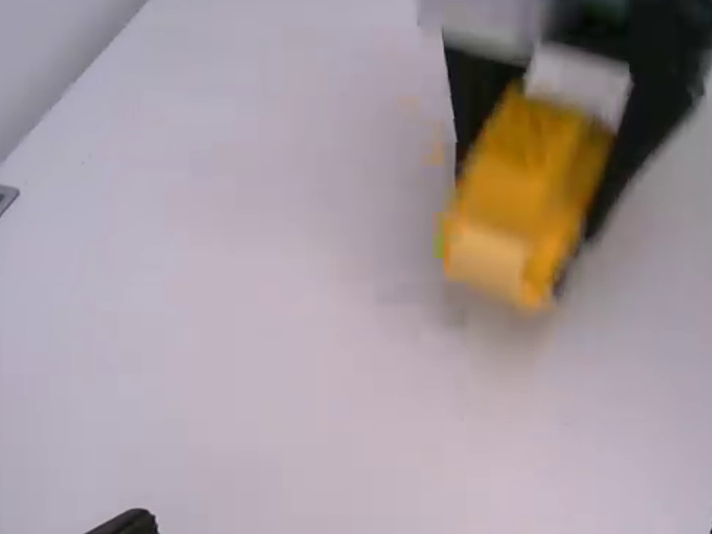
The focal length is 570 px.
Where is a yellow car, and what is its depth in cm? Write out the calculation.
Pixel: (512, 222)
Opposite edges: (484, 288), (564, 106)
Apparent size = √((564 − 484)² + (288 − 106)²) = 199 px
Actual size ≈ 7.9 cm
Depth = focal length × actual size ÷ apparent size = 570 × 7.9 ÷ 199 = 22.6 cm
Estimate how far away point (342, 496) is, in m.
0.249
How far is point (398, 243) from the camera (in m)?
0.318
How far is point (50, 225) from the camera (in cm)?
34.5
